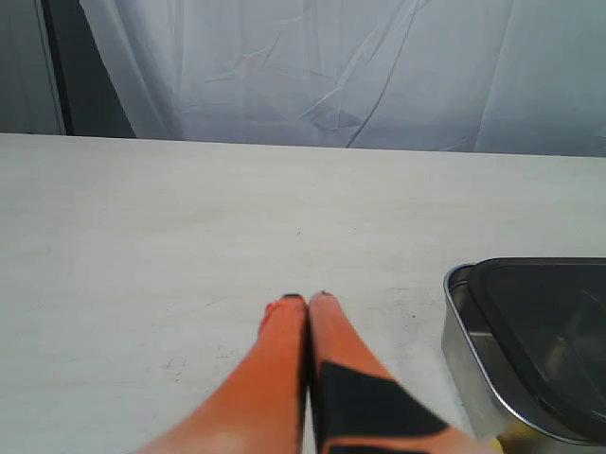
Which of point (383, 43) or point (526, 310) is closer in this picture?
point (526, 310)

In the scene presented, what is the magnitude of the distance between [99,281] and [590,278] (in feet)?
1.329

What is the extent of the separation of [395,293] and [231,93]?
0.452 meters

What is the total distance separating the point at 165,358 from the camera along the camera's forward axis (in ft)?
1.125

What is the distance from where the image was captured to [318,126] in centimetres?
78.2

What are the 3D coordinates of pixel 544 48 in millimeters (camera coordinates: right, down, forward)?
(382, -247, 740)

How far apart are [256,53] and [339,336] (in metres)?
0.676

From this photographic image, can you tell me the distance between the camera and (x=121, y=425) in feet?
0.973

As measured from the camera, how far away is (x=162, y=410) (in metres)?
0.308

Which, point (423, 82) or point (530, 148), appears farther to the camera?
point (530, 148)

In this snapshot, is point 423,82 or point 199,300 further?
point 423,82

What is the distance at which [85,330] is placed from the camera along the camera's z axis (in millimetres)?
360

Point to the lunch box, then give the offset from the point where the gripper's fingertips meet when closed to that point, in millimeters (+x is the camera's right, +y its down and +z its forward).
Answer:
(474, 349), offset (105, 57, 170)

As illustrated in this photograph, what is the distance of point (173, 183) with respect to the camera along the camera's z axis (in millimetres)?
568

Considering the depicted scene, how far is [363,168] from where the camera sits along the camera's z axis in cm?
65.1

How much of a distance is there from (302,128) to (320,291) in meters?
0.419

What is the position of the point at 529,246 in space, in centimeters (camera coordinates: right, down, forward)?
(24.9, 4.4, 51.4)

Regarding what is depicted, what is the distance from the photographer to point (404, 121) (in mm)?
789
